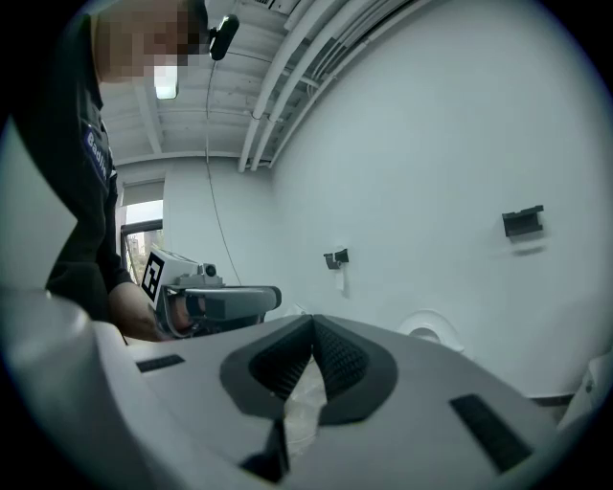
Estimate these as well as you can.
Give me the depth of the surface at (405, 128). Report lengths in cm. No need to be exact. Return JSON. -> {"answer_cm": 62}
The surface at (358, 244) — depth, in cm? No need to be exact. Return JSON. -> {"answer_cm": 105}
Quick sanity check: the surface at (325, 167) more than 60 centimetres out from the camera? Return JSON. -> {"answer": true}
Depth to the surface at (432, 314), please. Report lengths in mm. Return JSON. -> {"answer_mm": 417}
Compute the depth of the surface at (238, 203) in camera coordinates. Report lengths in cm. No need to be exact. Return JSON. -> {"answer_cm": 191}
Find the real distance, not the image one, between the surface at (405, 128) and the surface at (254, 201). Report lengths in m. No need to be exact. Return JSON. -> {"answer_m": 1.98}
